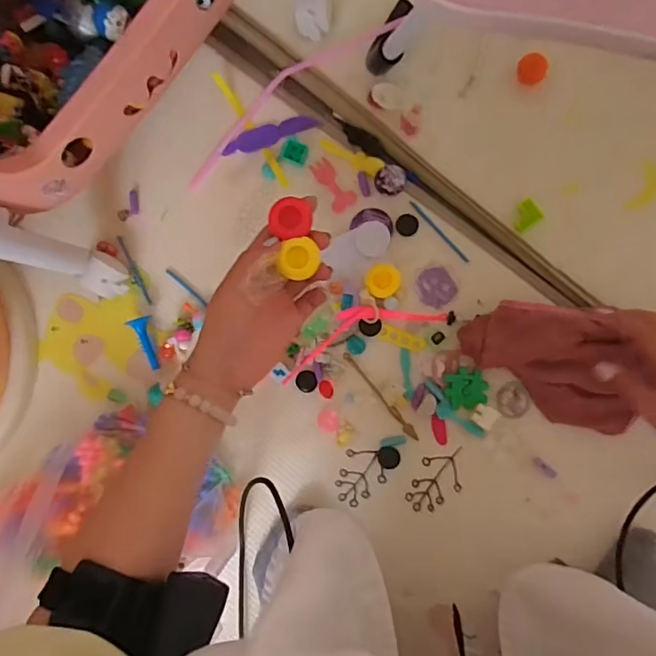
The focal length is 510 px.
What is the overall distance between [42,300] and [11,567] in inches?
10.29

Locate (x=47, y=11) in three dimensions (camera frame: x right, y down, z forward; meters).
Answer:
(-0.207, -0.233, 0.380)

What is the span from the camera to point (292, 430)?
0.509m

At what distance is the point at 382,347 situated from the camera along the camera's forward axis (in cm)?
49.2

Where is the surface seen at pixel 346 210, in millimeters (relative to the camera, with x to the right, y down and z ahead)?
(18, -114, 499)

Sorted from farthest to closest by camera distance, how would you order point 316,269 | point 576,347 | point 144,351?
1. point 144,351
2. point 576,347
3. point 316,269

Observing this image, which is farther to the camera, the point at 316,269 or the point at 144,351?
the point at 144,351

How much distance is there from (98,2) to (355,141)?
238 millimetres

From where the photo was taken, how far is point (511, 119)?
1.580 ft

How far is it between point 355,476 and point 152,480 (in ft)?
0.732

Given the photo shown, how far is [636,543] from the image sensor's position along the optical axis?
434mm

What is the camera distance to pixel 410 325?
1.606ft

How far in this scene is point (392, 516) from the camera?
49.0cm

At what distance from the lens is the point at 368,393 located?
49.3cm

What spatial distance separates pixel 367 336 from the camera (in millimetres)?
493

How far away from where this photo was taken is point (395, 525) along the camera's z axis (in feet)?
1.605

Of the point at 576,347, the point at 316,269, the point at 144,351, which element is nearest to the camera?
the point at 316,269

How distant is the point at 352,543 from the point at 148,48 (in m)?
0.403

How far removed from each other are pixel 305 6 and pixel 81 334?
390mm

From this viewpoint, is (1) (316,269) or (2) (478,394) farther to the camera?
(2) (478,394)

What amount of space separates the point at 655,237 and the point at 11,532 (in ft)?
2.105

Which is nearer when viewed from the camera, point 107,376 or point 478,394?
point 478,394

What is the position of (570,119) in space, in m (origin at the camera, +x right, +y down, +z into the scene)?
(0.220, -0.189, 0.467)
